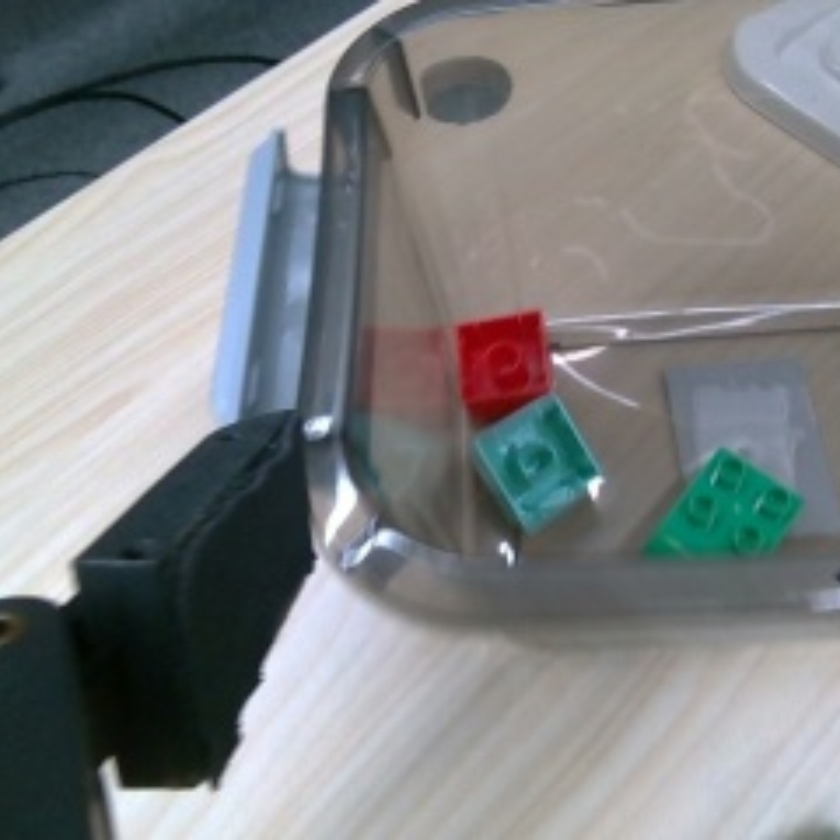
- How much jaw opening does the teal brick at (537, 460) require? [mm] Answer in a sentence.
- The width across the teal brick at (537, 460) works out to 34 millimetres.
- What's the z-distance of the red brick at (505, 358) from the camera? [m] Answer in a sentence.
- The distance between the lens and the red brick at (505, 358) is 0.271 metres.
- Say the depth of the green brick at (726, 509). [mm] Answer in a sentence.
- The camera sees the green brick at (726, 509) at a depth of 239 millimetres.
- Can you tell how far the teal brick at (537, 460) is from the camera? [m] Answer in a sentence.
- Seen from the camera, the teal brick at (537, 460) lies at a depth of 0.256 metres.
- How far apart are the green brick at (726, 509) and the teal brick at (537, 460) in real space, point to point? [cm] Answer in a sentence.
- The direct distance between the green brick at (726, 509) and the teal brick at (537, 460) works out to 6.3 centimetres.
